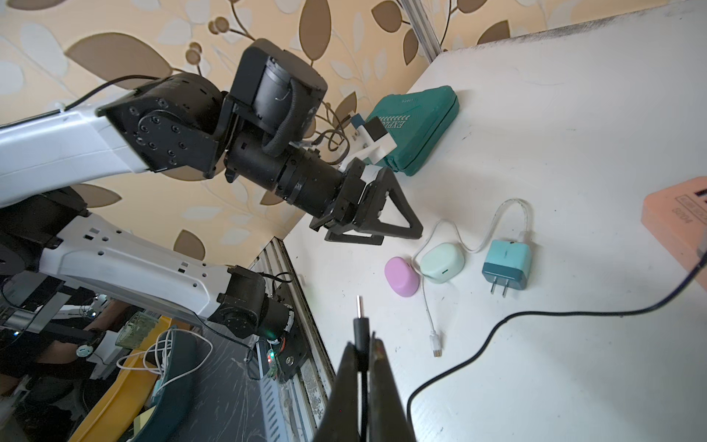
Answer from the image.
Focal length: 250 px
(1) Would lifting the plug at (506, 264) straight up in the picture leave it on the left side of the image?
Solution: no
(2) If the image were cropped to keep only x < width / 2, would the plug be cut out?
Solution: yes
